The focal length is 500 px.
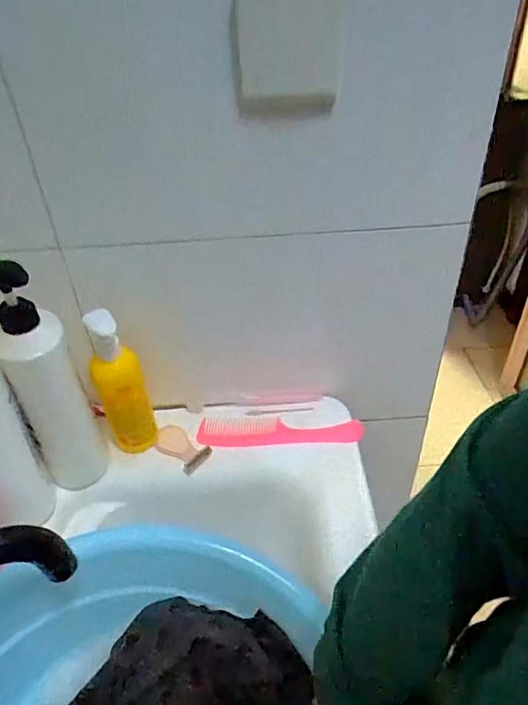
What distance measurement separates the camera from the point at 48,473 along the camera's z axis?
0.57 metres

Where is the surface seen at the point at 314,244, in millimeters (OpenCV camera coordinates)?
(58, -123, 566)

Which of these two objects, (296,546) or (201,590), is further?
(296,546)

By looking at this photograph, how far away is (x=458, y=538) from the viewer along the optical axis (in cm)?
29.7

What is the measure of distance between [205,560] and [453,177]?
17.43 inches

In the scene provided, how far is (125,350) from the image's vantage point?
1.871 ft

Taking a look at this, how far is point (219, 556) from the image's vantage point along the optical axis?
45.4cm

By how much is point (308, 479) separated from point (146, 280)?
12.32 inches

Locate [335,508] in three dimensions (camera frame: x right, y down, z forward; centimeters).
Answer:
(8.1, 17.6, 56.2)

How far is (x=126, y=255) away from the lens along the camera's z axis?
57.6 cm

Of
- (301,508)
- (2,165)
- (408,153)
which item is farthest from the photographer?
(301,508)

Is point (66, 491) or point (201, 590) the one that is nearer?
point (201, 590)

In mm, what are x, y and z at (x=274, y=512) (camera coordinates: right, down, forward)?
(12, 185, 573)

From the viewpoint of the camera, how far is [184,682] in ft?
1.27

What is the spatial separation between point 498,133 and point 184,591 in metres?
0.52

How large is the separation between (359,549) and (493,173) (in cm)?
42.2

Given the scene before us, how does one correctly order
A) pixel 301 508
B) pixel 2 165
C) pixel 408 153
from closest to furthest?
pixel 408 153
pixel 2 165
pixel 301 508

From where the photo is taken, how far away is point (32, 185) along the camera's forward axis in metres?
0.50

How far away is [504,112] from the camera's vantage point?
1.533 ft

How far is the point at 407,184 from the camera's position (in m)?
0.48

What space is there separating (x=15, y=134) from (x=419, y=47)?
381 mm

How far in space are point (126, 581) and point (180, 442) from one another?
0.21 m

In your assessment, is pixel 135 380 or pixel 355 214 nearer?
pixel 355 214
